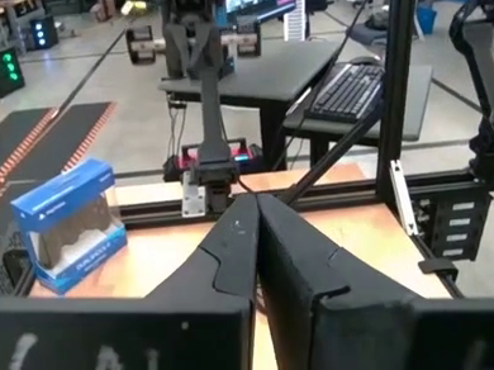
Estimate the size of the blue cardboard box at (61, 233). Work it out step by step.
Actual span ≈ 17.1 cm
Opposite edges: (29, 251), (115, 204)
Span in pixels = √((115 − 29)² + (251 − 204)²) = 98 px
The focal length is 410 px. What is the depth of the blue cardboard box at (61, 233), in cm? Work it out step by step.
Depth = focal length × actual span / span in pixels = 410 × 17.1 / 98 = 71.5 cm
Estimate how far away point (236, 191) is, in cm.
96.8
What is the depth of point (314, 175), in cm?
86.5
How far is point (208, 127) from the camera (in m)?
0.873
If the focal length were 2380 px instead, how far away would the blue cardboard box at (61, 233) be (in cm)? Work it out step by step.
Depth = focal length × actual span / span in pixels = 2380 × 17.1 / 98 = 415.3 cm
